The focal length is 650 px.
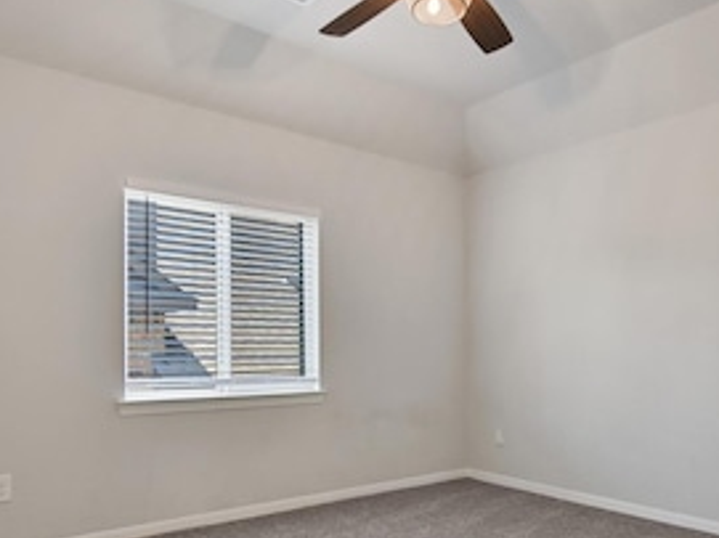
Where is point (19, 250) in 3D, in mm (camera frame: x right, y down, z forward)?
(-1629, -51, 3384)

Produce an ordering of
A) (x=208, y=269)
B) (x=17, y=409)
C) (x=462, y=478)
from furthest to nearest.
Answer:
(x=462, y=478) > (x=208, y=269) > (x=17, y=409)

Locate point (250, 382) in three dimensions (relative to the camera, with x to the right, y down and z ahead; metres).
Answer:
(-0.66, 0.75, 4.09)

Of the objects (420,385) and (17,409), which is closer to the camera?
(17,409)

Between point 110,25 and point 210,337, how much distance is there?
169cm

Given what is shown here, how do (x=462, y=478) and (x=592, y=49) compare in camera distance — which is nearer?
(x=592, y=49)

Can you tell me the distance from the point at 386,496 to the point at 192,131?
103 inches

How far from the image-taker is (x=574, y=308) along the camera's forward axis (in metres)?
4.24

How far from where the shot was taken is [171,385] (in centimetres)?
380

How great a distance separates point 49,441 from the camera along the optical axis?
3332 mm

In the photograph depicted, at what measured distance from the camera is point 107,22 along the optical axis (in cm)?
343

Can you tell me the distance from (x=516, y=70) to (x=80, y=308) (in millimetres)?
2817

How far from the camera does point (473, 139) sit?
4.84m

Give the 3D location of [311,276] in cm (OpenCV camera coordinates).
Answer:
(-29, 9, 440)

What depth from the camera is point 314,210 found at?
14.5 ft

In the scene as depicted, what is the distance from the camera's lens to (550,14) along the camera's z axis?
3.40 meters

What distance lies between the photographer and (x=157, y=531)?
3517mm

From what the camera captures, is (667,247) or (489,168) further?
(489,168)

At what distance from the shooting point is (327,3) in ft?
11.0

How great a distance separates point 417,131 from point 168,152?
169 centimetres

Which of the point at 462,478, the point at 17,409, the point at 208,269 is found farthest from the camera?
the point at 462,478

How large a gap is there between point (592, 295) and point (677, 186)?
0.83 meters

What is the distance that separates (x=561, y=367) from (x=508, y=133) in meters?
1.67
